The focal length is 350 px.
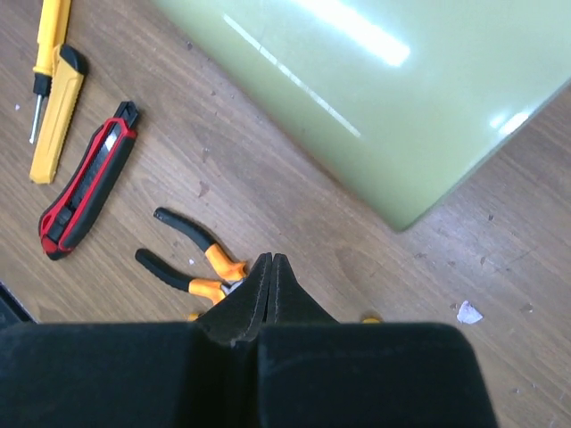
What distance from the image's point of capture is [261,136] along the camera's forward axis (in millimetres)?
280

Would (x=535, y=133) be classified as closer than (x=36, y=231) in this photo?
Yes

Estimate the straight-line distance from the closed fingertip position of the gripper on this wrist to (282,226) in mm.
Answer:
130

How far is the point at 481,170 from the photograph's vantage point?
9.61 inches

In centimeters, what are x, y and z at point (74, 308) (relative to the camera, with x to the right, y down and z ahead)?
(-20.3, 8.8, 32.9)

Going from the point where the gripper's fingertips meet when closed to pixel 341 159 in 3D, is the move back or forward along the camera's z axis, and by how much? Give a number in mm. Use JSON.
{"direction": "back", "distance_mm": 57}

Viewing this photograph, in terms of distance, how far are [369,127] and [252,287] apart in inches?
2.20

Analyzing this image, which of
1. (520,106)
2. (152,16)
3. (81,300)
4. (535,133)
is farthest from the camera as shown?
(81,300)

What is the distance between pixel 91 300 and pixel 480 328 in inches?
13.00

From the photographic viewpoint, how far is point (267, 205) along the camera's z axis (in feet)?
0.92

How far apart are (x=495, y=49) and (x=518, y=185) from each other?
20.1 centimetres

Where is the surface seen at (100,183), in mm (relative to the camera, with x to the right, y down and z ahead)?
(-162, -28, 300)

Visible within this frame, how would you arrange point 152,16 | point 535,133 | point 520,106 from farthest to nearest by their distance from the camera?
1. point 152,16
2. point 535,133
3. point 520,106

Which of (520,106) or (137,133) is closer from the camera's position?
(520,106)

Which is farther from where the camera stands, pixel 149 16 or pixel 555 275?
pixel 149 16

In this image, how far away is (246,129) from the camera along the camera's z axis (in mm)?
283

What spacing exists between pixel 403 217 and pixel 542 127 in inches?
8.41

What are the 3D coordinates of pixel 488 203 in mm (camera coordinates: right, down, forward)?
(141, -9, 244)

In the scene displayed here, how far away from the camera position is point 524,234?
23.9 centimetres

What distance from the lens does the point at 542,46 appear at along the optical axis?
0.07m

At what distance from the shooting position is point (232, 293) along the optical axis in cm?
10.1

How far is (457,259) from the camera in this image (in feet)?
0.82

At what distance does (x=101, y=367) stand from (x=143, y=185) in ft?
0.98

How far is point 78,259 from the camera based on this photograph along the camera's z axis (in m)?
0.33

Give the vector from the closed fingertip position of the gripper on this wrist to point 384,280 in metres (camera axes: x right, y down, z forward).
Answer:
(0.079, 0.029, 0.113)

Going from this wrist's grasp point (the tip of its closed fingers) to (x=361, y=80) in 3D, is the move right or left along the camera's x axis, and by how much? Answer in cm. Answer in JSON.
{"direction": "right", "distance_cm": 2.4}

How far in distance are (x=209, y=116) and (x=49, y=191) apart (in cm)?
17.7
